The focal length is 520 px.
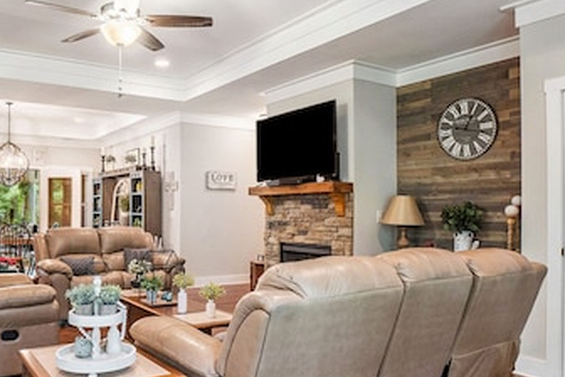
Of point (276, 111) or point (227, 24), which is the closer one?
point (227, 24)

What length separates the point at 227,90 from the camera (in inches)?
248

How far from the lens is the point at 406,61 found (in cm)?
538

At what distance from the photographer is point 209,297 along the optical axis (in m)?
3.61

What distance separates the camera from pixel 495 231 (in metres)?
4.86

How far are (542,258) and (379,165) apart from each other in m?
2.03

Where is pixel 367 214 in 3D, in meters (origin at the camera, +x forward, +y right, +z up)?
(5.50, 0.85, -0.28)

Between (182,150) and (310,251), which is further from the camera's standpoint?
(182,150)

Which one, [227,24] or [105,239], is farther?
[105,239]

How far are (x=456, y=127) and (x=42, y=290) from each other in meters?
3.96

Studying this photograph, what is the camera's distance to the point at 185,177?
25.3ft

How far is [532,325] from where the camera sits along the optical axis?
400 centimetres

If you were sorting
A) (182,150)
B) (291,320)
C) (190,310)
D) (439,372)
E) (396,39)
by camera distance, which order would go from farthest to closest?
(182,150) > (396,39) > (190,310) > (439,372) > (291,320)

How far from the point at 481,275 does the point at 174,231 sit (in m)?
5.81

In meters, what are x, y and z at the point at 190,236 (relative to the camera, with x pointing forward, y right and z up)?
(7.72, -1.41, -0.73)

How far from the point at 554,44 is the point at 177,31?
10.1 ft

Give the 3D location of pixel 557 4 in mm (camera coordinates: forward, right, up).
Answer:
(3866, 1845, 1250)

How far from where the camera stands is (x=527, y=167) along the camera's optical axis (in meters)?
4.07

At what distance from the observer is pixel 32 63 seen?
5511 millimetres

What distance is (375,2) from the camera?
13.8ft

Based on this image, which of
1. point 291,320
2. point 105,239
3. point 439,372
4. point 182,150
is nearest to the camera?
point 291,320

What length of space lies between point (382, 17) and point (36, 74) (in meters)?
3.78

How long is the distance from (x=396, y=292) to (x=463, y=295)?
1.70ft
